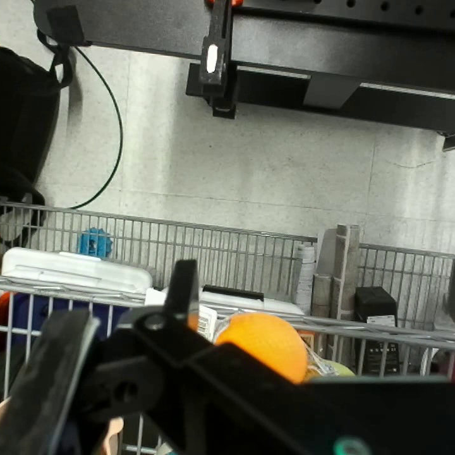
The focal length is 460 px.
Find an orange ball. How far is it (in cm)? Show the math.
Location: (259, 332)
Edge pixels: (228, 321), (307, 360)
Apparent size = sqrt((307 - 228)^2 + (360 - 321)^2) = 88 px
Physical size: about 7.2 cm
Distance from the camera = focal length * physical size / apparent size = 460 * 7.2 / 88 = 37.6 cm
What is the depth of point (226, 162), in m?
1.149
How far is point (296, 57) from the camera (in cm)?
36.4
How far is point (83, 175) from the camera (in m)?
1.190
